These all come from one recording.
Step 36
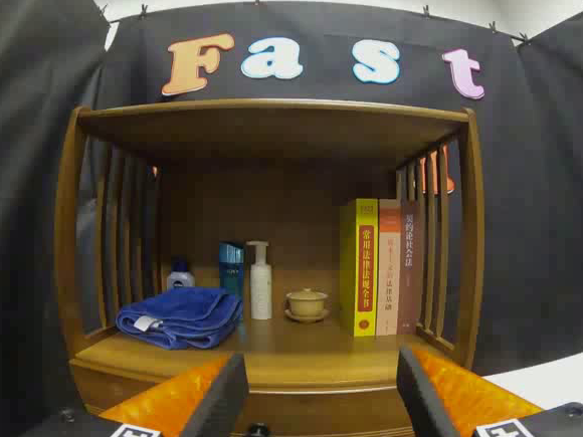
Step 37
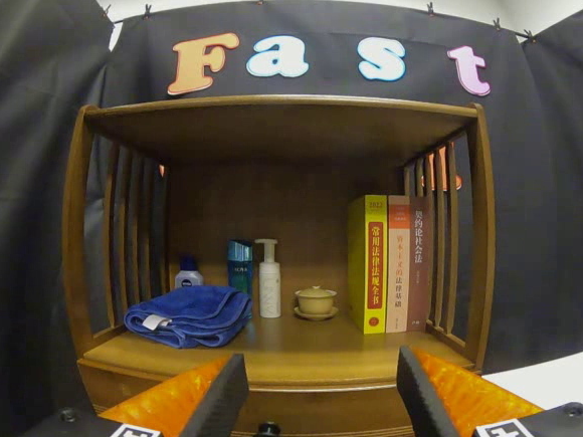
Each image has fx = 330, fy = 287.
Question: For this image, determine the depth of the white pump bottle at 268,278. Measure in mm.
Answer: Depth: 699 millimetres.

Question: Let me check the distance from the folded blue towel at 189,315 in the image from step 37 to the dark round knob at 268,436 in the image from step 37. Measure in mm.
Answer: Best guess: 255 millimetres.

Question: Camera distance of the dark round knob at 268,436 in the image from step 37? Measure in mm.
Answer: 344 millimetres, roughly.

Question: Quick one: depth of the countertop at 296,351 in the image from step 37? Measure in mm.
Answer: I'd say 486 millimetres.

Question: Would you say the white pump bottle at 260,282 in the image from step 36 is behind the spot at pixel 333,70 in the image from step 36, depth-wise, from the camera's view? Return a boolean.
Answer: false

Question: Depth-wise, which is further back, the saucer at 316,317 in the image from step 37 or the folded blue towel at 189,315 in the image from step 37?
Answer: Looks like the saucer.

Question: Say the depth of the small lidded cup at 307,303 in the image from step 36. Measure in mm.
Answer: About 663 millimetres from the camera.

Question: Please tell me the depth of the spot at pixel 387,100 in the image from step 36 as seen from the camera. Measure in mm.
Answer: Estimated at 1157 millimetres.

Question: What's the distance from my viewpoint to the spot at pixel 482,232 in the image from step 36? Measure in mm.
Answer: I'd estimate 376 millimetres.

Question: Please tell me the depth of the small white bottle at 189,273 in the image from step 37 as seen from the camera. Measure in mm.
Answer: 711 millimetres, roughly.

